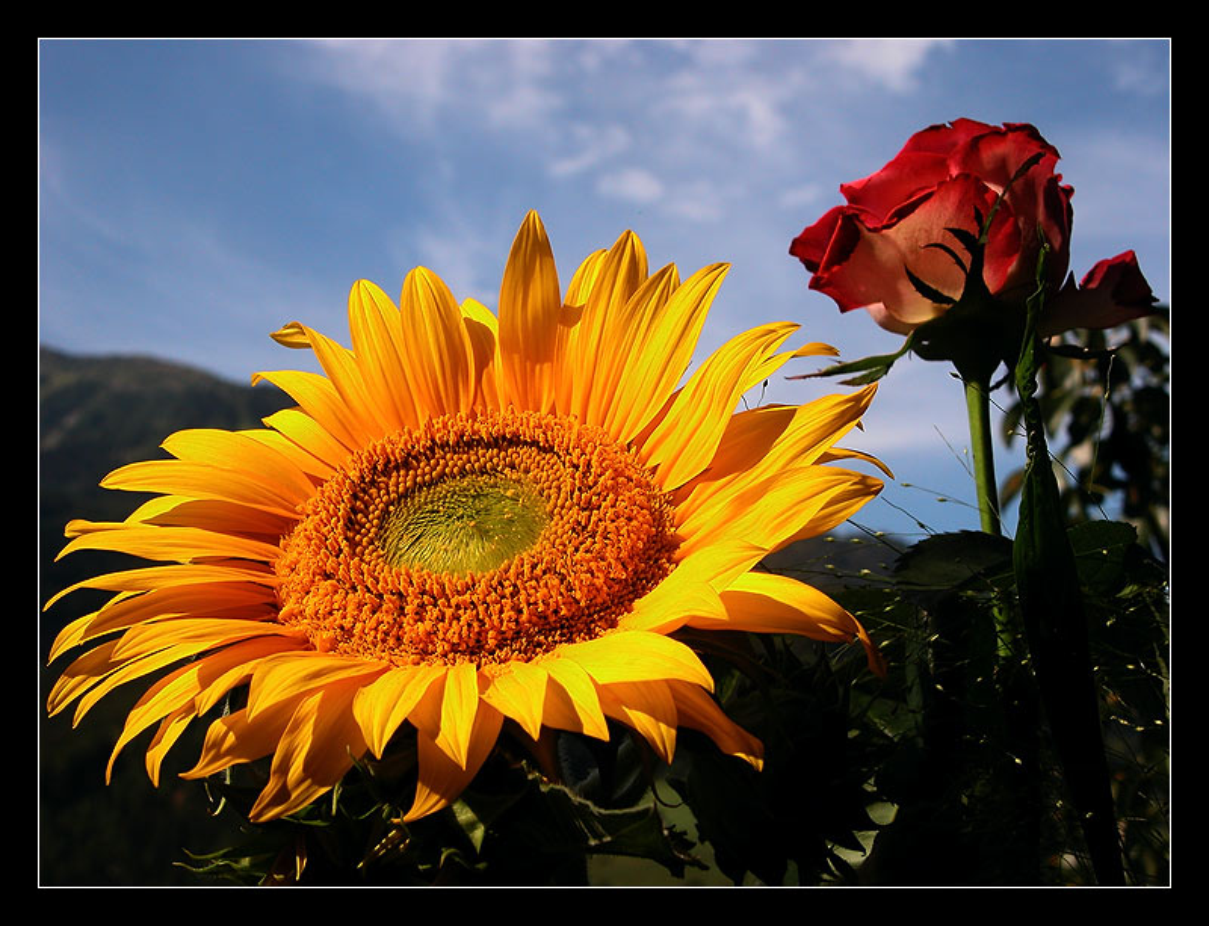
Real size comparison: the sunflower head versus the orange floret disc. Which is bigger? the sunflower head
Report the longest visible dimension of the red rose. 8.8 centimeters
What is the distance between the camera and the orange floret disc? 47.6 centimeters
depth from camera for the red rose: 43.8 centimeters
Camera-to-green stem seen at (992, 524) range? 45.9 centimeters
